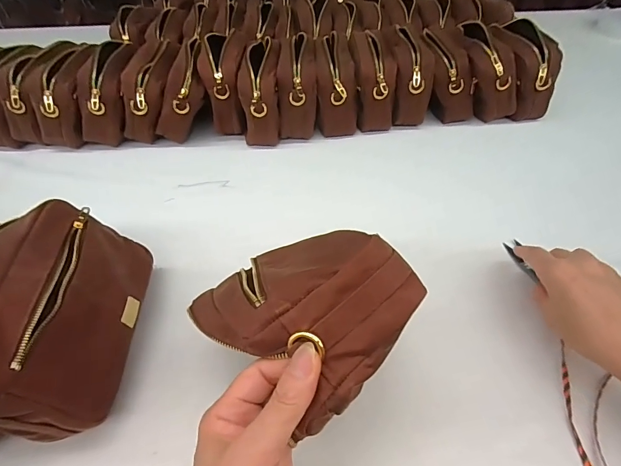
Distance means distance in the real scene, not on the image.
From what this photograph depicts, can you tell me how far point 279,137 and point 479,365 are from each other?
45.6 centimetres

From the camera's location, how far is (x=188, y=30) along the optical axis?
75.8cm

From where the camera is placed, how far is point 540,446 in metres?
0.295

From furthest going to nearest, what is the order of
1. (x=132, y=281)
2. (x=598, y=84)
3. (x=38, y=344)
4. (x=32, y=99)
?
1. (x=598, y=84)
2. (x=32, y=99)
3. (x=132, y=281)
4. (x=38, y=344)

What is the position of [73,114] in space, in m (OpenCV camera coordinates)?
(-0.376, -0.188, 0.598)

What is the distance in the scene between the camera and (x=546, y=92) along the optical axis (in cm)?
63.3

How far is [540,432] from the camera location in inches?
11.91

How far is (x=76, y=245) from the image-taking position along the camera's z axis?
32.7 cm

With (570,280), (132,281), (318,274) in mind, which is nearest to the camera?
(318,274)

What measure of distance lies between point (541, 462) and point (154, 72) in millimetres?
668

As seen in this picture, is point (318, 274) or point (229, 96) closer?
point (318, 274)

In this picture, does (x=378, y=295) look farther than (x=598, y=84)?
No

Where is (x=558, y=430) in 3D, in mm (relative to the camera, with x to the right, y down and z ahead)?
(200, 159, 302)

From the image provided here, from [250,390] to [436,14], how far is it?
826 millimetres

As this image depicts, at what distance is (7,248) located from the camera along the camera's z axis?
0.945 feet

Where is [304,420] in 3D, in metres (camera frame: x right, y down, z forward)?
(-0.004, 0.107, 0.215)

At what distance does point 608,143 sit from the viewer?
87.2 centimetres

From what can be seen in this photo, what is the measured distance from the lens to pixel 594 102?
901 millimetres

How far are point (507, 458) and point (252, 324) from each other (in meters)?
0.233

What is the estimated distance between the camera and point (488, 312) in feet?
1.249

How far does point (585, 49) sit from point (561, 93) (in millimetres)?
140

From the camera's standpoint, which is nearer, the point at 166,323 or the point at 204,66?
the point at 166,323

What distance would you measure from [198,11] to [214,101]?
0.348 metres
